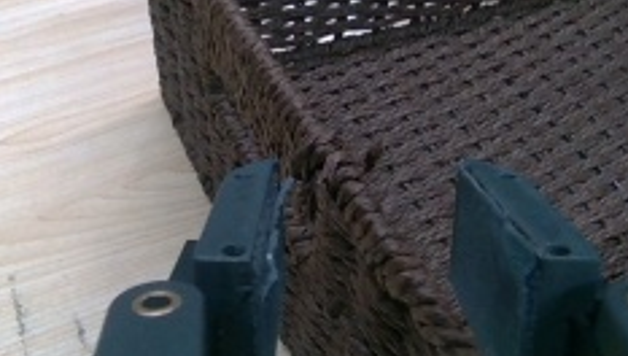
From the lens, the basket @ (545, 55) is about 14in away.
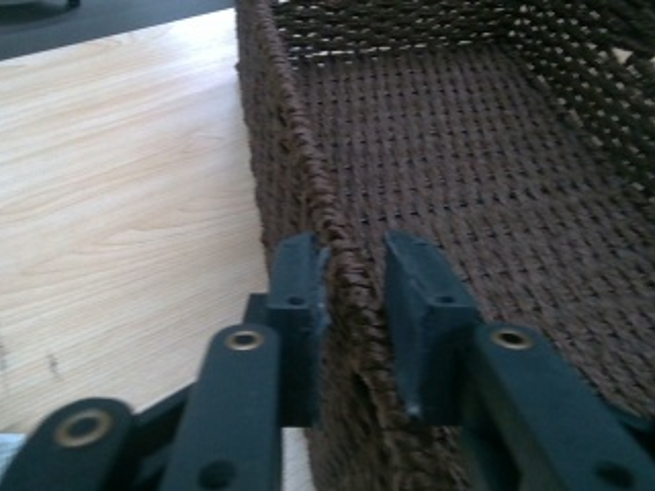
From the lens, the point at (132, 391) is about 8in away.
